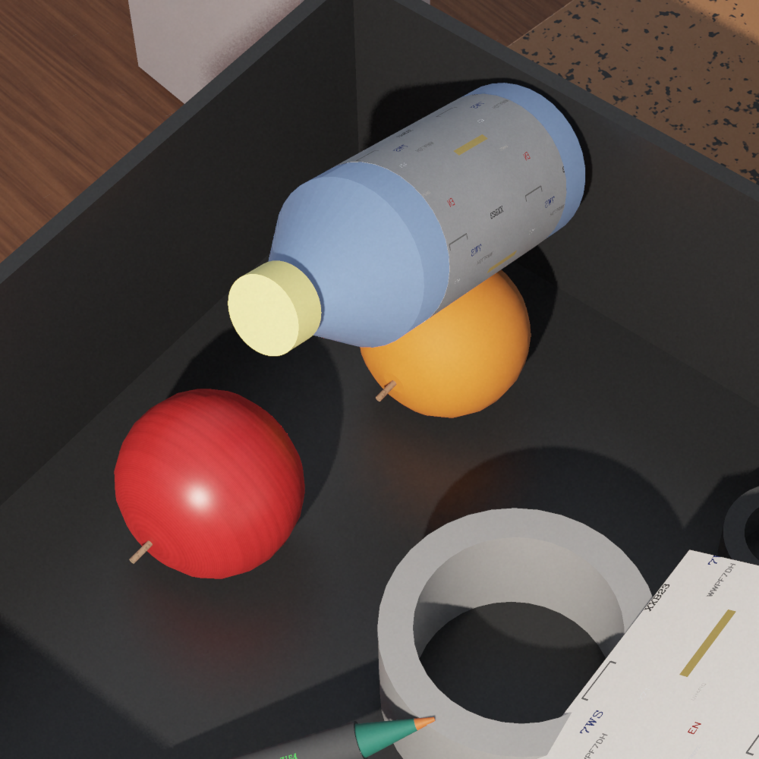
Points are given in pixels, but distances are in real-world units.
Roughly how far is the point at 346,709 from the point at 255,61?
0.836 feet

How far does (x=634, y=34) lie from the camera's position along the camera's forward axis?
98.7 centimetres

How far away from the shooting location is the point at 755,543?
0.817 meters

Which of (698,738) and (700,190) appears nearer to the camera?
(698,738)

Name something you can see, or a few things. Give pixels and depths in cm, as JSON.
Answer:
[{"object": "bottle", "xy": [413, 223], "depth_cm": 71.8}]

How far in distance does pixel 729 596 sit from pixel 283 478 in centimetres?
17.1

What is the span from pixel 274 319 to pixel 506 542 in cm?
13.4

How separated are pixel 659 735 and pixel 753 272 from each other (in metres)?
0.200

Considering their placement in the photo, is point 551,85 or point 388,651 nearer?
point 388,651

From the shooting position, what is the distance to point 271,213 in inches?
35.03

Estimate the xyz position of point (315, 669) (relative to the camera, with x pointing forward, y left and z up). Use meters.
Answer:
(0.787, 0.024, -0.111)

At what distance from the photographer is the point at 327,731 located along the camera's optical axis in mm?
724

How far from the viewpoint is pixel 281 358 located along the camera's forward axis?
874 millimetres

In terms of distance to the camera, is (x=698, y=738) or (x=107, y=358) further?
(x=107, y=358)

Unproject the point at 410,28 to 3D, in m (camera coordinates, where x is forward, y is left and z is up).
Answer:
(0.838, -0.012, 0.143)

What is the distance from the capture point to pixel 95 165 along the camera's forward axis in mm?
2157

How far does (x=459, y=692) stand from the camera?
781mm

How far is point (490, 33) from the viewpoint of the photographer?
7.419 ft
